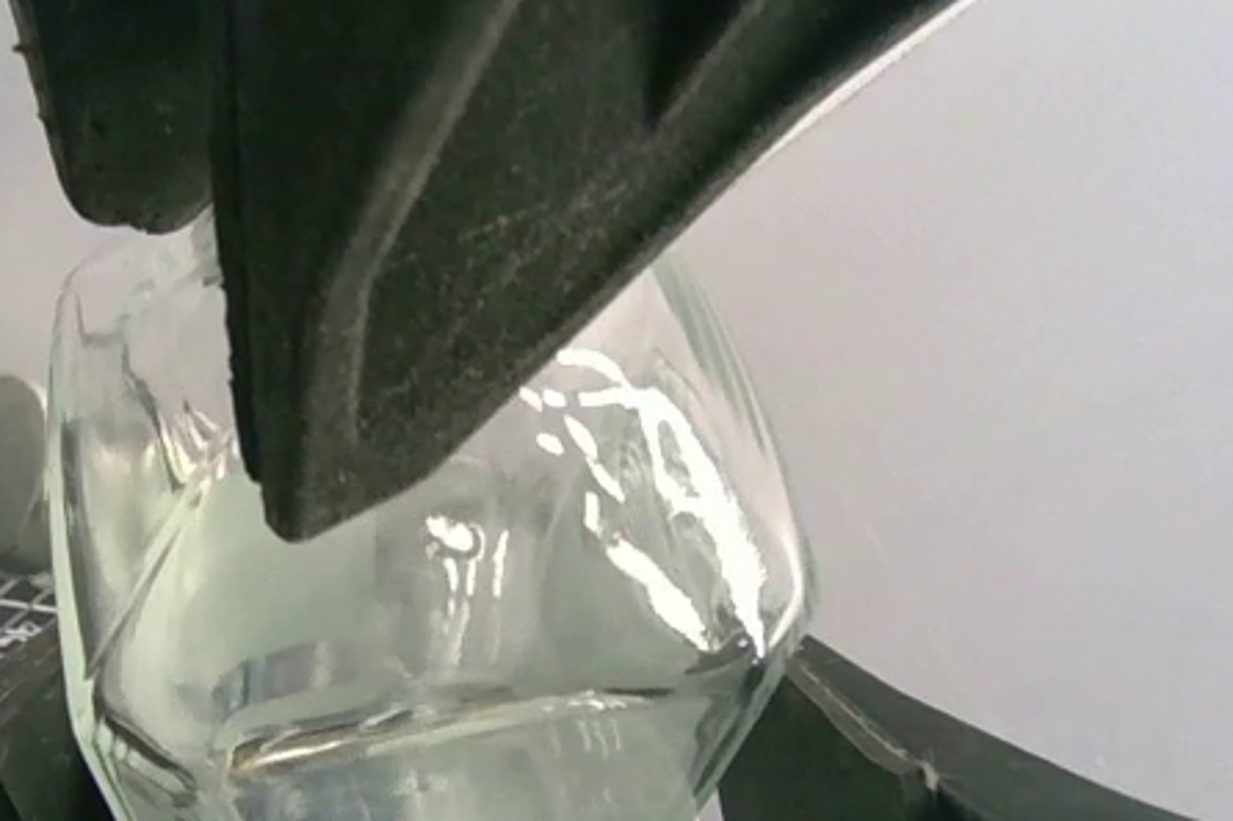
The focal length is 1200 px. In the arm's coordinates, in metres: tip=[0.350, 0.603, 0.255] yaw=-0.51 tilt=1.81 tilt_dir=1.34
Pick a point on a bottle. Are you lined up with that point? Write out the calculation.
Bottle: pixel (418, 706)
Going straight down, the gripper lands: below the image
Gap right in the image ≈ -0.023 m
Gap up in the image ≈ -0.051 m (as if seen from straight overhead; perspective puts the point's pixel above the landing spot)
Image right, in the arm's axes = (cos(yaw), sin(yaw)) = (cos(-0.51), sin(-0.51)) = (0.873, -0.488)
Image up, in the arm's axes = (-sin(yaw), cos(yaw)) = (0.488, 0.873)
Move = gap right * image right + gap up * image up = -0.023 * (0.873, -0.488) + (-0.051) * (0.488, 0.873) = (-0.045, -0.033) m
New position = tip + move = (0.350, 0.603) + (-0.045, -0.033) = (0.305, 0.570) m
Length of the move = sqrt((-0.045)^2 + (-0.033)^2) = 0.056 m
Lined up (within 0.02 m)? 0.056 >= 0.02, so no
